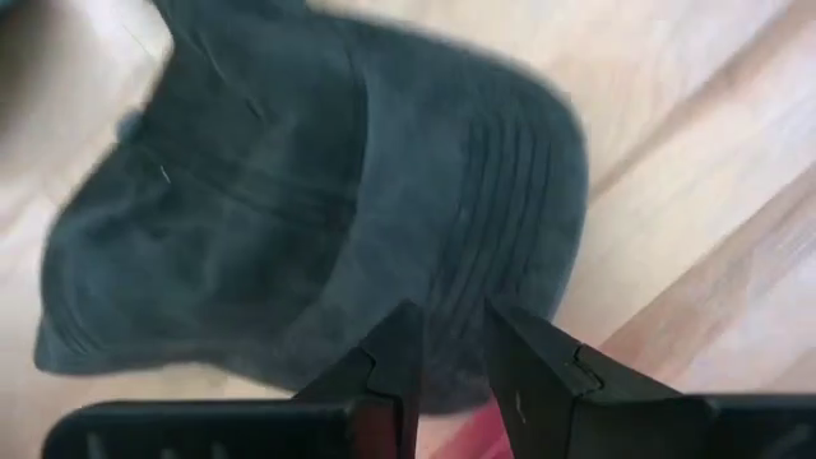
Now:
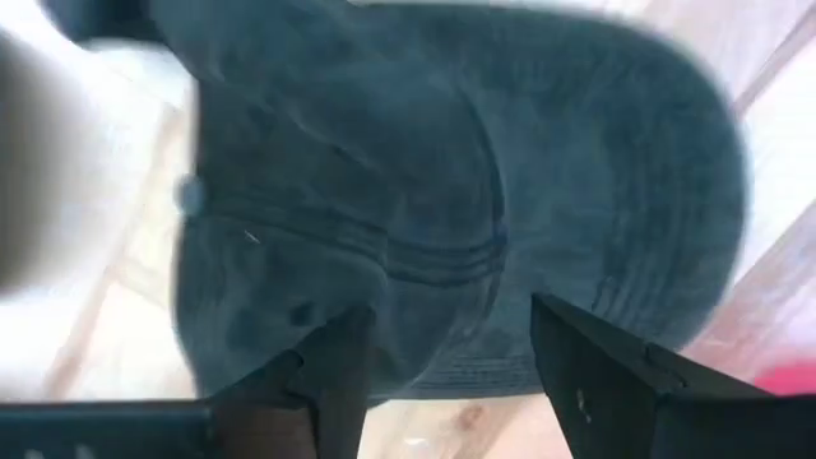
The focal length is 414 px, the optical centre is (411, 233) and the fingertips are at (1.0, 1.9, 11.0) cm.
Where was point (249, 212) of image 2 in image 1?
[170, 152]
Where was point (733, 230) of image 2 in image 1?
[567, 253]
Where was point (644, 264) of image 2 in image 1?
[477, 263]
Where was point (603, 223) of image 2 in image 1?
[445, 215]
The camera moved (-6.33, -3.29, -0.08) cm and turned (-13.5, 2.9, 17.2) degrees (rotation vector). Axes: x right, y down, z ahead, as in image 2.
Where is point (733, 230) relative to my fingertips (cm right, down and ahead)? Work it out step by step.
In image 1: (567, 253)
Lens distortion: small
With the camera's turn undone = (567, 253) rotated by (13.5, -2.9, -17.2) degrees = (532, 111)
Disparity in x = 532 - 733 = -201 px
Pixels from centre = 532 - 411 = 121 px
Depth = (focal length · move right - pixels from centre · move ahead) / disparity = (414 · (-6.33) - 121 · (-0.08)) / (-201) = (-2620.62 - (-9.68)) / (-201) = -2610.94 / (-201) = 13.0 cm
Right of the camera ≈ 10.3 cm
Down from the camera ≈ -0.1 cm
From the fingertips = (right, down, depth) - fingertips = (10.3, -0.1, 13.0) - (1.0, 1.9, 11.0) = (9.3, -2.0, 2.0) cm
If I closed now, would that point be between the fingertips? no
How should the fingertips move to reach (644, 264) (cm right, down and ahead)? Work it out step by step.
In image 1: (477, 263)
Lens distortion: small
With the camera's turn undone = (477, 263) rotated by (13.5, -2.9, -17.2) degrees = (448, 148)
Disparity in x = 448 - 644 = -196 px
Pixels from centre = 448 - 411 = 37 px
Depth = (focal length · move right - pixels from centre · move ahead) / disparity = (414 · (-6.33) - 37 · (-0.08)) / (-196) = (-2620.62 - (-2.96)) / (-196) = -2617.66 / (-196) = 13.4 cm
Right of the camera = (x - centre x) · depth / focal length = (644 - 411) · 13.4 / 414 = 7.5 cm
Down from the camera = (y - centre y) · depth / focal length = (264 - 233) · 13.4 / 414 = 1.0 cm
From the fingertips = (right, down, depth) - fingertips = (7.5, 1.0, 13.4) - (1.0, 1.9, 11.0) = (6.5, -0.9, 2.4) cm
If I closed now, would that point be between the fingertips? no
